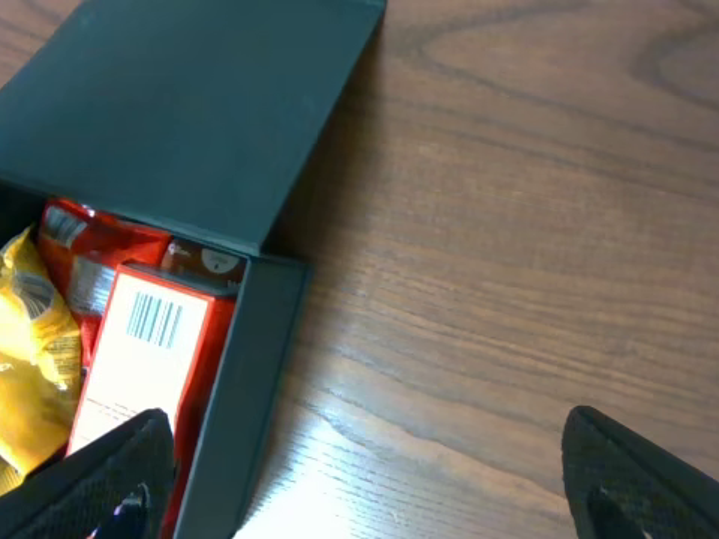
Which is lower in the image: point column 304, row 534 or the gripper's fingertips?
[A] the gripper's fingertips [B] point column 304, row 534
B
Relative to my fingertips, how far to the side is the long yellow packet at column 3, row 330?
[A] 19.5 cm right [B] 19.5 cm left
B
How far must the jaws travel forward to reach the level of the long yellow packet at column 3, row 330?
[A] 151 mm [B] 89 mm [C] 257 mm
A
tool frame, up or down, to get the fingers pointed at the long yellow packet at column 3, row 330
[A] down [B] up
A
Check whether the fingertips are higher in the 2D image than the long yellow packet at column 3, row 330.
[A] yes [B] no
B
